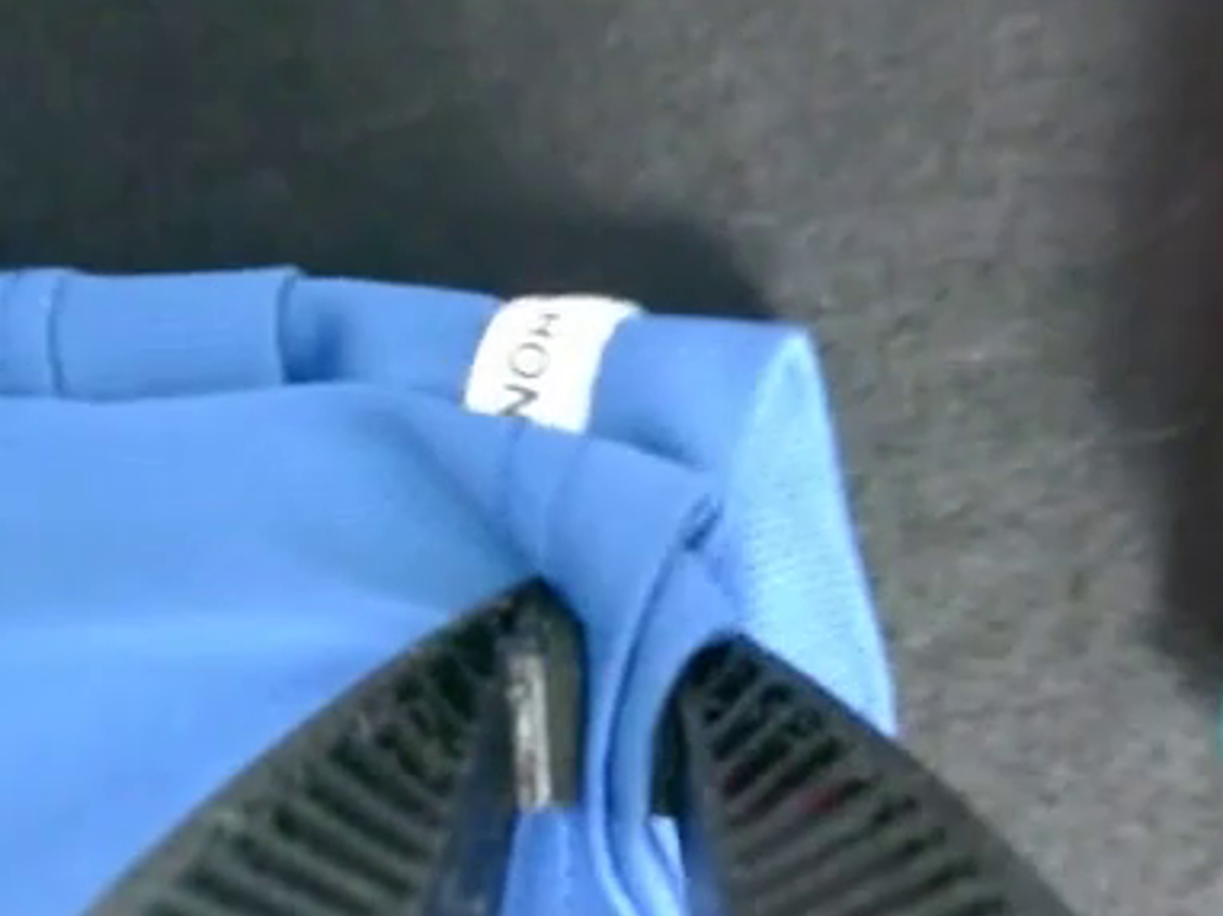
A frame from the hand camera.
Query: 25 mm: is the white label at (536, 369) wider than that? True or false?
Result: False
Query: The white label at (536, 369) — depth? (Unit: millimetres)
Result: 139 mm
